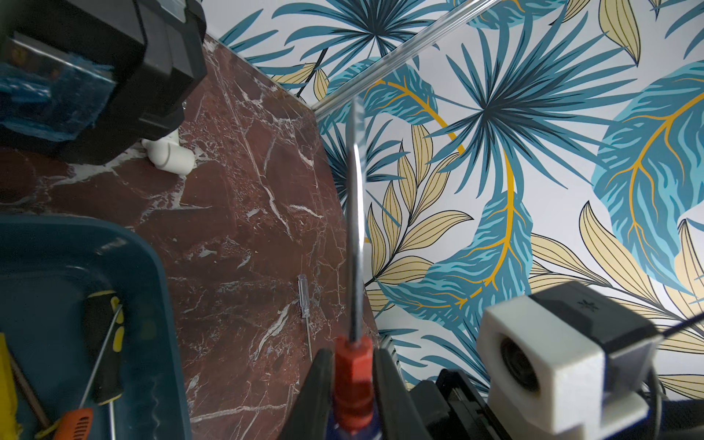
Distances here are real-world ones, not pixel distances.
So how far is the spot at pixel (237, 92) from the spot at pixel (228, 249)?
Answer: Approx. 12.4 inches.
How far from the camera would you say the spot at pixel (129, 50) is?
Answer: Approx. 6.3 inches.
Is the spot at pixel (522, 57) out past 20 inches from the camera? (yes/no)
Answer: Yes.
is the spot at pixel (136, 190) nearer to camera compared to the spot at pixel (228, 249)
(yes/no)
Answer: Yes.
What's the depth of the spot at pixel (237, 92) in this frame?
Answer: Approx. 19.5 inches.
